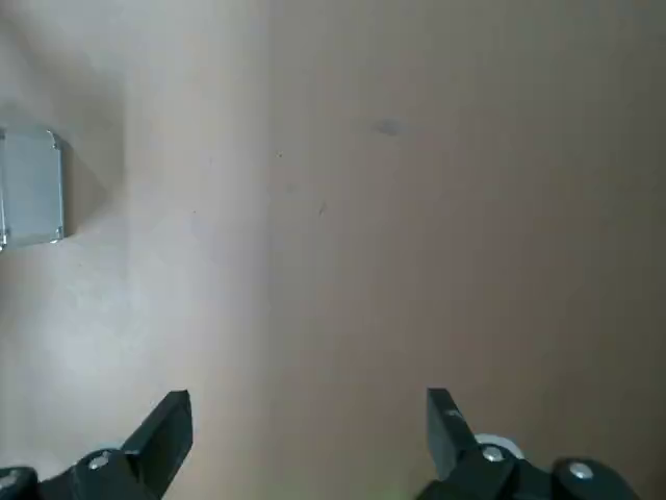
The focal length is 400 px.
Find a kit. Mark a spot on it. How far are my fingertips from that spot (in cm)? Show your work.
Where the fingertips would meet: at (312, 393), depth: about 15.6 cm
Kit: at (30, 189), depth: about 53.2 cm
Ahead = object depth - fingertip depth = 53.2 - 15.6 = 37.6 cm
Right of the fingertips: about -39.6 cm
Down from the fingertips: about -13.8 cm
Distance = sqrt(ahead^2 + right^2 + down^2) = sqrt(37.6^2 + (-39.6)^2 + (-13.8)^2) = 56.3 cm
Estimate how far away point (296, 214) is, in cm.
60.7
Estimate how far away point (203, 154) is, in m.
0.60
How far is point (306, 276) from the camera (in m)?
0.62
